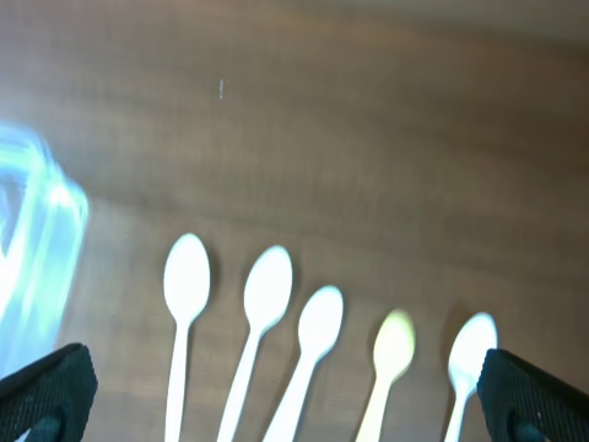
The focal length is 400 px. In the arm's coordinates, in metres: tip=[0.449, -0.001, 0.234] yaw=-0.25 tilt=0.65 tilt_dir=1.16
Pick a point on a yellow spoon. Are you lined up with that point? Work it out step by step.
Yellow spoon: pixel (394, 345)
Where the gripper would land, going straight down: (251, 322)
Error right in the image ≈ 0.119 m
Error up in the image ≈ -0.019 m
Image right, in the arm's axes = (cos(yaw), sin(yaw)) = (cos(-0.25), sin(-0.25)) = (0.969, -0.247)
Image up, in the arm's axes = (-sin(yaw), cos(yaw)) = (0.247, 0.969)
Move = error right × image right + error up × image up = 0.119 × (0.969, -0.247) + (-0.019) × (0.247, 0.969) = (0.111, -0.048) m
Target = tip + move = (0.449, -0.001) + (0.111, -0.048) = (0.560, -0.049) m
Length of the move = √(0.111² + (-0.048)²) = 0.121 m
Lined up (within 0.02 m)? 0.121 ≥ 0.02, so no
